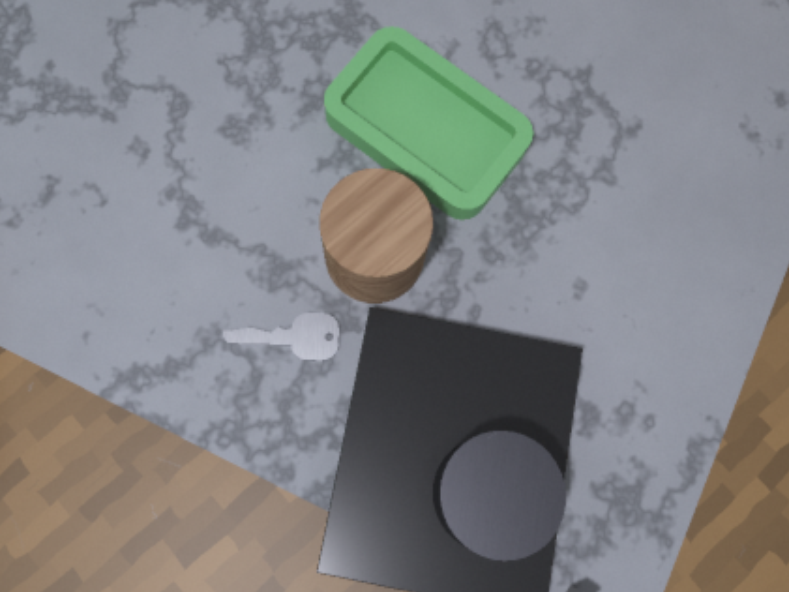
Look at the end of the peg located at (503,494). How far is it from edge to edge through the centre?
5.0 centimetres
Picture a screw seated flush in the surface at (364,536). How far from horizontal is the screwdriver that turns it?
90 deg
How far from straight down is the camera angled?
12 deg
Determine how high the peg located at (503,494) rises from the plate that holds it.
4.2 centimetres
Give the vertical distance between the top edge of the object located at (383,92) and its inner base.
1.0 centimetres
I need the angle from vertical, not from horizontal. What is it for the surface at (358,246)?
90 deg
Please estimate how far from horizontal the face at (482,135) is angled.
0 deg
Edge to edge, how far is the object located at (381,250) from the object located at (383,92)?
1.4 centimetres
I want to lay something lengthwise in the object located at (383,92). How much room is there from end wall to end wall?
7.9 centimetres
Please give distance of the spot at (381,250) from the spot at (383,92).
10.7 centimetres
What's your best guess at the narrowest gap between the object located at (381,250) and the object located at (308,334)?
1.3 centimetres
